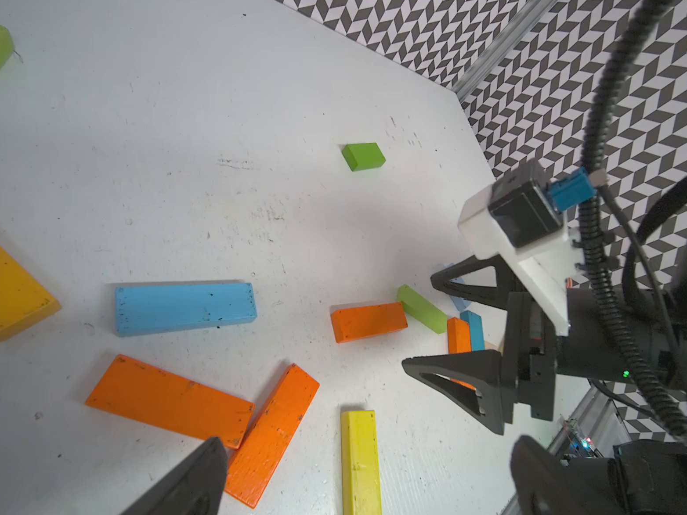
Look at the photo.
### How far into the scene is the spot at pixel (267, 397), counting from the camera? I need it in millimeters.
229 mm

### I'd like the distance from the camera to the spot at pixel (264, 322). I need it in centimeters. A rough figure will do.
25 cm

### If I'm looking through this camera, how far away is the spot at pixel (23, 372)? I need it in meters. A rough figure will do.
0.17 m

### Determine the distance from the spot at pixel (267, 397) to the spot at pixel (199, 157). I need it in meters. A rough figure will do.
0.21 m

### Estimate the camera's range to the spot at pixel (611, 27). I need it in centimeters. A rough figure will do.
57 cm

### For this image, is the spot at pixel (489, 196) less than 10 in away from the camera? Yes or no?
yes

